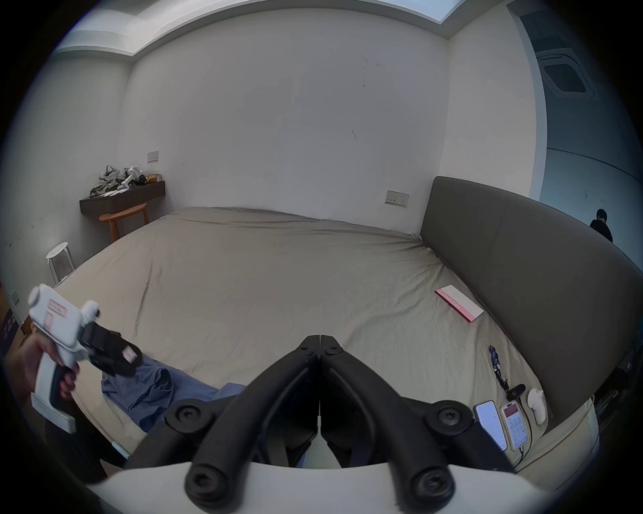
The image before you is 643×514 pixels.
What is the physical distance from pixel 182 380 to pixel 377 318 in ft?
1.75

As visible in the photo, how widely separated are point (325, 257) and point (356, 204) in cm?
65.6

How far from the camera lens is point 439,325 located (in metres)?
0.53

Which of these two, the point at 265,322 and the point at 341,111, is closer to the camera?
the point at 265,322

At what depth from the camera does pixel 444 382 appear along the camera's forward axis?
0.34 m

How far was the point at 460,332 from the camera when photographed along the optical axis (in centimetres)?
50.4

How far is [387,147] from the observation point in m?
1.13

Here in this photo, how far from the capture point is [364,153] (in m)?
1.17

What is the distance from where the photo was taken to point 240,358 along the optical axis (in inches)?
14.54

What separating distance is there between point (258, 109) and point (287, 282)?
1.25m

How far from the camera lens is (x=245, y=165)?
1.23 m

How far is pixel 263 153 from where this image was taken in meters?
1.19

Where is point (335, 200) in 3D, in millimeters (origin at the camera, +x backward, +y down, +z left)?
(-1330, -413, -97)

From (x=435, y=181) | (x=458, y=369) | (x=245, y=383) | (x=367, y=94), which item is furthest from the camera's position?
(x=435, y=181)

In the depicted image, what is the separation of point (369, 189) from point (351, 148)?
0.32 meters

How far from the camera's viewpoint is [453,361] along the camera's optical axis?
0.40 metres

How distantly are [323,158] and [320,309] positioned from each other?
1.06 m

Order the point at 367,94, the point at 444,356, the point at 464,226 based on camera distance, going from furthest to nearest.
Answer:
1. the point at 367,94
2. the point at 464,226
3. the point at 444,356

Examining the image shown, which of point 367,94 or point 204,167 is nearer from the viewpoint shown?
point 367,94

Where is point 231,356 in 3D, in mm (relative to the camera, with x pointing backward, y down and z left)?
(-366, 228, 206)

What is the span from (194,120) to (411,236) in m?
1.99

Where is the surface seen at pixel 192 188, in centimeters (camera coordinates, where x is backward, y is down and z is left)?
(-131.0, -58.3, 109.7)

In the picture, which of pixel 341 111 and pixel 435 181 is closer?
pixel 341 111
